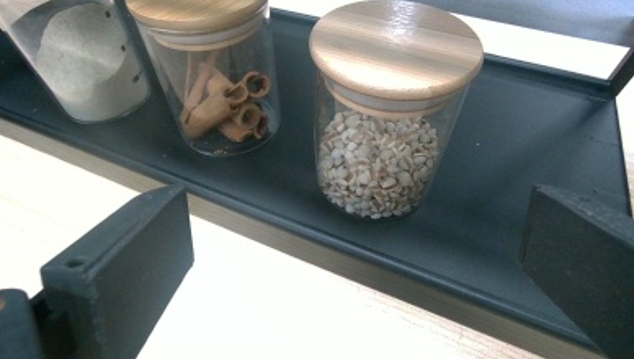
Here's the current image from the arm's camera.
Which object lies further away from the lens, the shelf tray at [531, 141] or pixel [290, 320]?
the shelf tray at [531, 141]

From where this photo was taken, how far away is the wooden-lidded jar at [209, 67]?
16.2 centimeters

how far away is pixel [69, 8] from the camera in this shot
17.6 centimeters

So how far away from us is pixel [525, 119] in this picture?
22.6 centimeters

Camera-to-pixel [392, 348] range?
15.2 centimeters

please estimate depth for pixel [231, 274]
17.5 centimeters

